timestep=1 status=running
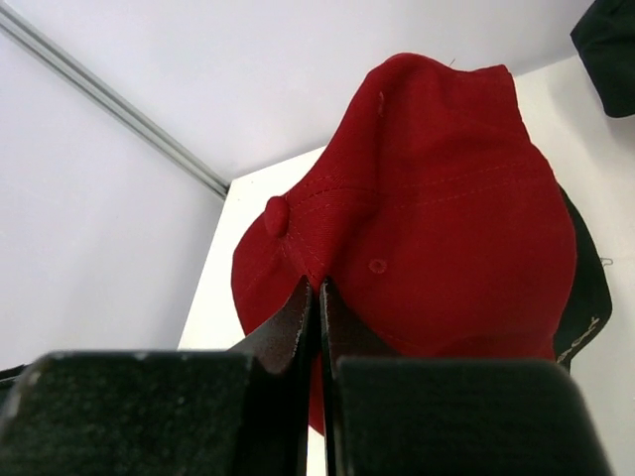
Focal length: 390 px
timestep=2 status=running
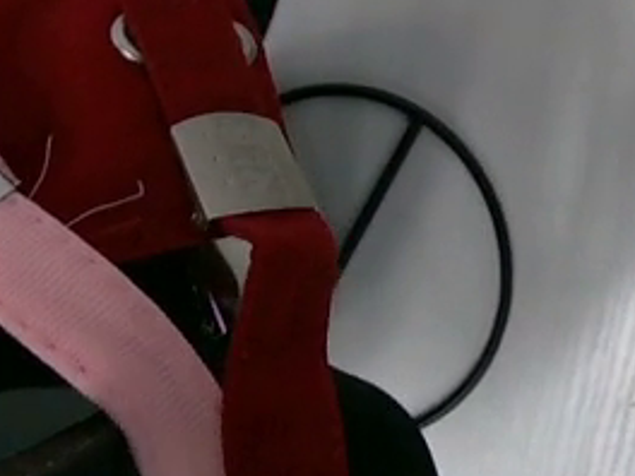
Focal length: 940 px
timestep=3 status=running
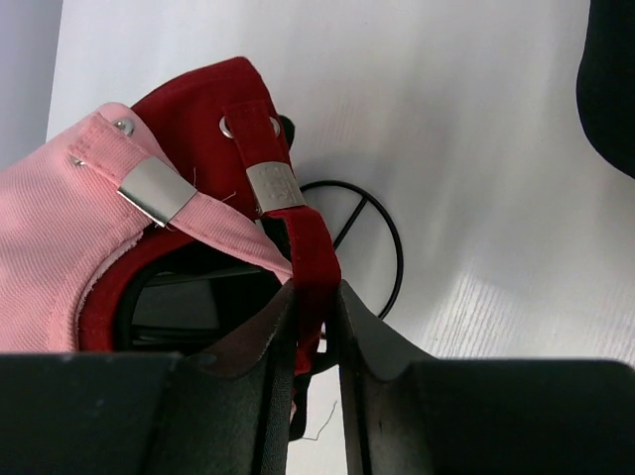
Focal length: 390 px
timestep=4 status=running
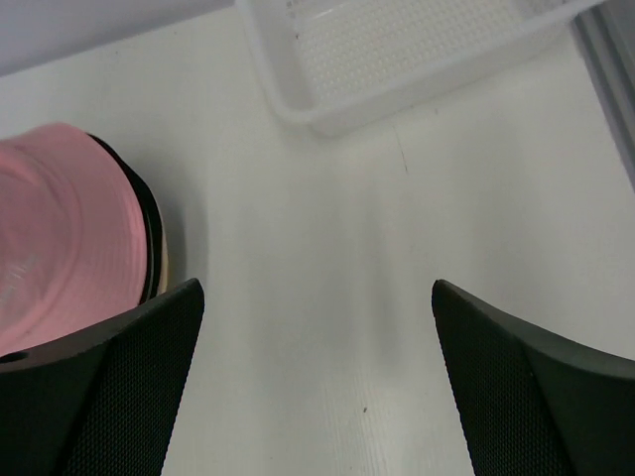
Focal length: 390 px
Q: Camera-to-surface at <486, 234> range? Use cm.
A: 40.3 centimetres, roughly.
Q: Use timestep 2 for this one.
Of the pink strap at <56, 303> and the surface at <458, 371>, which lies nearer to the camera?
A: Pretty sure it's the pink strap at <56, 303>.
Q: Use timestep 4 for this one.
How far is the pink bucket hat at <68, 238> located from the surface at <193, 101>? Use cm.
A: About 29.4 centimetres apart.
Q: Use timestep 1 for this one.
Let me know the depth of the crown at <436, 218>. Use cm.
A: That's 15.9 centimetres.
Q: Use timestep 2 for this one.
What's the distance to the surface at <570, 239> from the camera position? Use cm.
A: Roughly 33.2 centimetres from the viewpoint.
